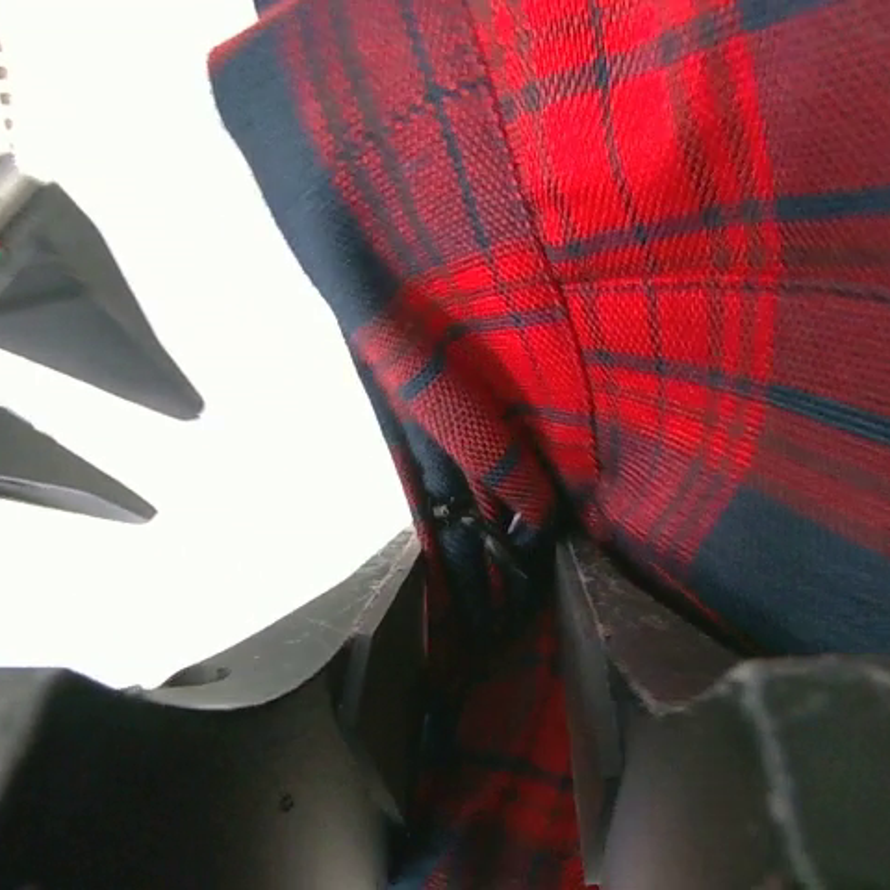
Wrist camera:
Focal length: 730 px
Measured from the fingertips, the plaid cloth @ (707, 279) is 0.075 metres away.
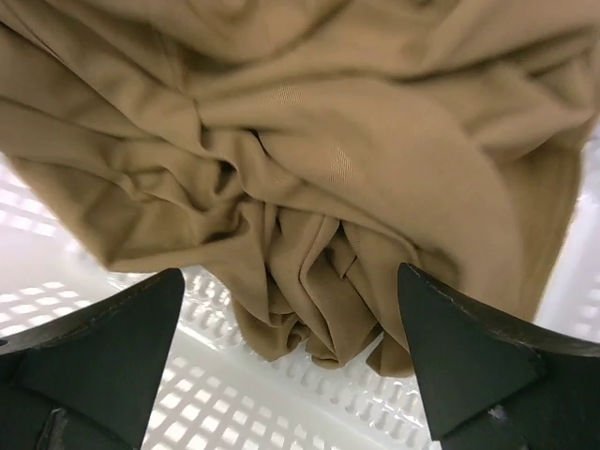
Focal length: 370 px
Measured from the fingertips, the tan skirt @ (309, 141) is 0.053 metres away.
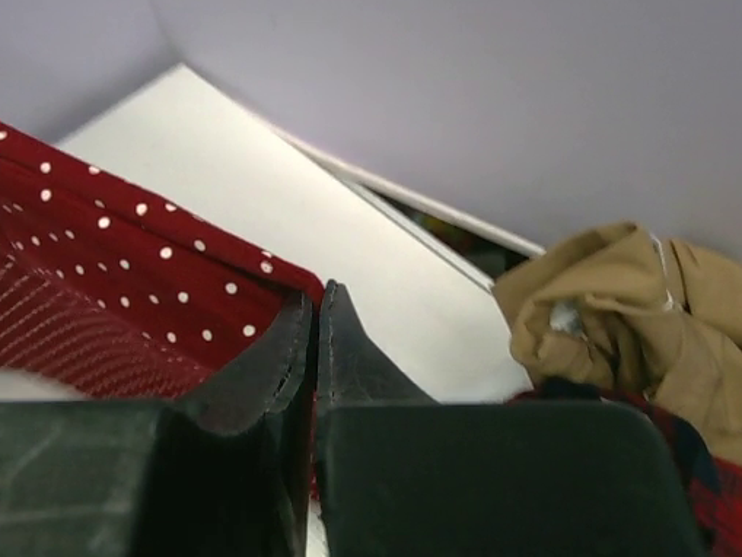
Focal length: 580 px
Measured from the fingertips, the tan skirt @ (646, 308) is 0.222 metres away.
